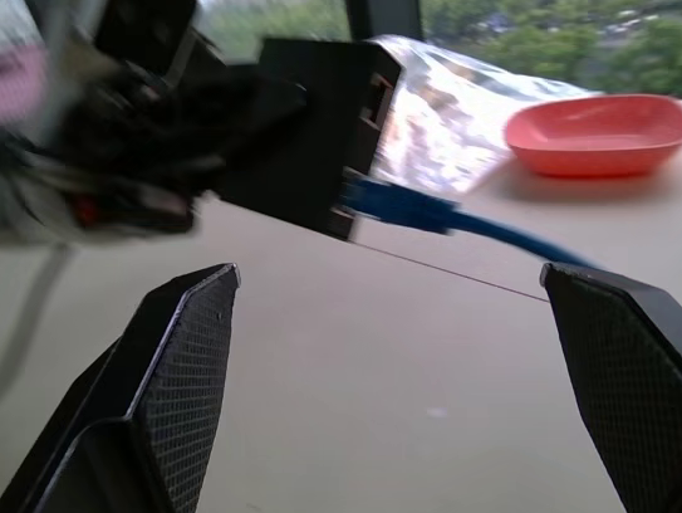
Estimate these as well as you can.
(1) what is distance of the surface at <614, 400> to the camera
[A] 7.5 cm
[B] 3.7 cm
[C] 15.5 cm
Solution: [A]
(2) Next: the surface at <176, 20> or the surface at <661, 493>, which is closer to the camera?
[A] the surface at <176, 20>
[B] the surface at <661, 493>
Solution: [B]
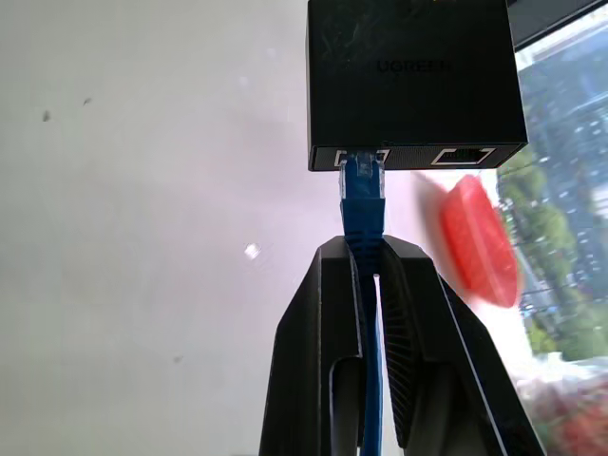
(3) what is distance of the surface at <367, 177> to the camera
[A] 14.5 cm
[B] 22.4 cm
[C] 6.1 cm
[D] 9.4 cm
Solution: [D]
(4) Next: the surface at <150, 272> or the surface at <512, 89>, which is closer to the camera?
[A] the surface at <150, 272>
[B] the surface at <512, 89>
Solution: [B]
